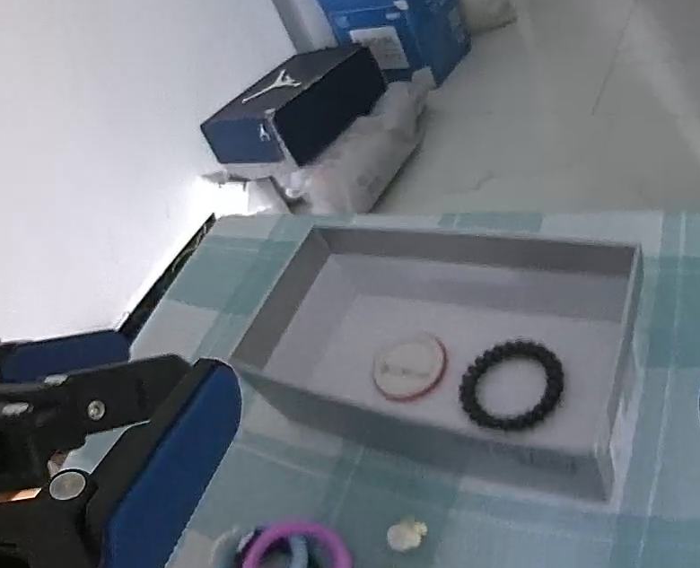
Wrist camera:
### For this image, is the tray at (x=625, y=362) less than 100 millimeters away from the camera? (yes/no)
no

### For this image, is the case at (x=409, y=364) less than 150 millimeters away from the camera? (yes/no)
no

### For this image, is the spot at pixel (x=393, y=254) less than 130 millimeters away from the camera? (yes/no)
no

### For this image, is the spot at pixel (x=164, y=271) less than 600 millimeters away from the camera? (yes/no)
no

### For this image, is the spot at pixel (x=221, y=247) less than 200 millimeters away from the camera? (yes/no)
no

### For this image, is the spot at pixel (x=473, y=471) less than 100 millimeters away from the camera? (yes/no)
no

